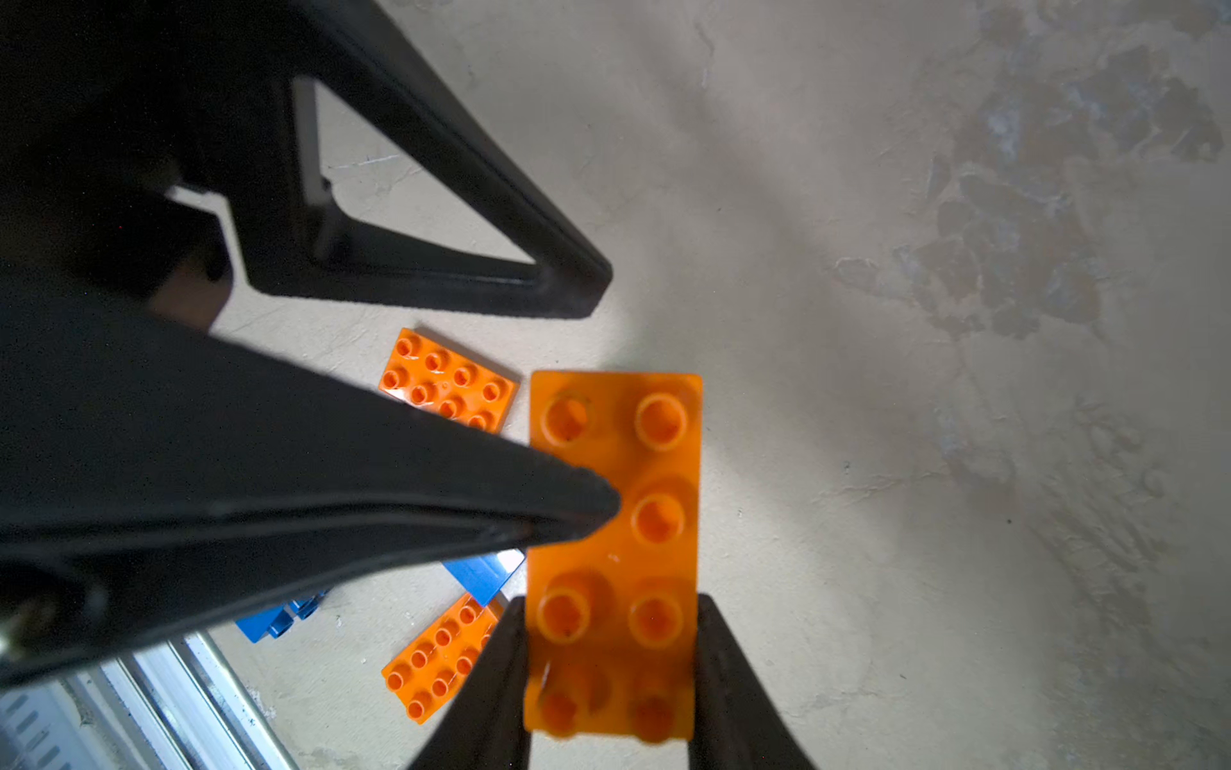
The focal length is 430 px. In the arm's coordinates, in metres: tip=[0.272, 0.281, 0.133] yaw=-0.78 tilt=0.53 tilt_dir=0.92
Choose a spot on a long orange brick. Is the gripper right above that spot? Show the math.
Long orange brick: pixel (616, 566)
Going straight down, the gripper lands at: (611, 628)
Offset right in the picture ≈ 0.002 m
Offset up in the picture ≈ 0.016 m
Picture right, in the arm's axes = (cos(yaw), sin(yaw)) = (cos(-0.78), sin(-0.78)) = (0.711, -0.703)
Picture up, in the arm's axes = (-sin(yaw), cos(yaw)) = (0.703, 0.711)
Move = offset right × picture right + offset up × picture up = 0.002 × (0.711, -0.703) + 0.016 × (0.703, 0.711) = (0.013, 0.010) m
New position = tip + move = (0.272, 0.281) + (0.013, 0.010) = (0.285, 0.291) m
Length of the move = √(0.013² + 0.010²) = 0.016 m
Lined up (within 0.02 m)? 0.016 < 0.02, so yes
